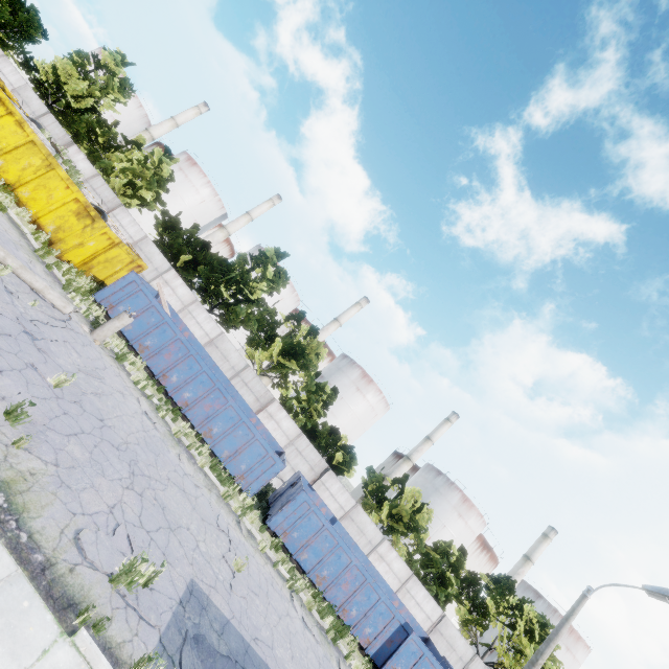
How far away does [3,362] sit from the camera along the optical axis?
23.0 feet

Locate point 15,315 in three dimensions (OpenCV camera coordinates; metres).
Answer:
(-8.26, -0.50, 8.65)

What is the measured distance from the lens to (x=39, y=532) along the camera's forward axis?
502 cm

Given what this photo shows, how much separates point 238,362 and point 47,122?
22.0 m

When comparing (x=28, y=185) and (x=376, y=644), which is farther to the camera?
(x=28, y=185)

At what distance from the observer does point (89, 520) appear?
6074 millimetres

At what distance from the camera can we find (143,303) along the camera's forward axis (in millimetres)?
15766

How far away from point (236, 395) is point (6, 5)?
39.9 metres

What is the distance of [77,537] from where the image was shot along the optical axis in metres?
5.45

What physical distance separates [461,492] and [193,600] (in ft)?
181

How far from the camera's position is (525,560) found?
53219 mm

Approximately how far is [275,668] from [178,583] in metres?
3.48

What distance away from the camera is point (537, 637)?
2373 cm

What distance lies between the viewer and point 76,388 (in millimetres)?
8844

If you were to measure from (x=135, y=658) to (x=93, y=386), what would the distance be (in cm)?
704

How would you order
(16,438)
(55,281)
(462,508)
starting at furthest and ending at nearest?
(462,508) → (55,281) → (16,438)

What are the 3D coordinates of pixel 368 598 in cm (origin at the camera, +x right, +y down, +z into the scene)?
(150, 1166, 1477)

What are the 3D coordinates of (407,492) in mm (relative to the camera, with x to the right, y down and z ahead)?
(5572, 12147, 25656)

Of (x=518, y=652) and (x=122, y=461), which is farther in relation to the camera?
(x=518, y=652)

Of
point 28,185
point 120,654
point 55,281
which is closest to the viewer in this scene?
point 120,654

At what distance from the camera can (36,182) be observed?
51.9 ft

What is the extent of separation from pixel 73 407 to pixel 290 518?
10.3 metres

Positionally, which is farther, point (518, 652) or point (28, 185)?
point (518, 652)
